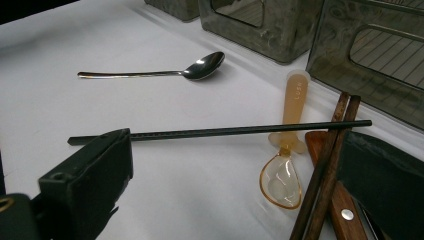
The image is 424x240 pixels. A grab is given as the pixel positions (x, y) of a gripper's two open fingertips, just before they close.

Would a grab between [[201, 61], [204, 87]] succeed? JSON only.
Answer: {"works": true}

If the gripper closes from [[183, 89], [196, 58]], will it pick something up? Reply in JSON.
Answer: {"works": false, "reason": "slips"}

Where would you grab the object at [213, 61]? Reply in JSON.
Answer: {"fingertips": [[200, 56], [212, 93]]}

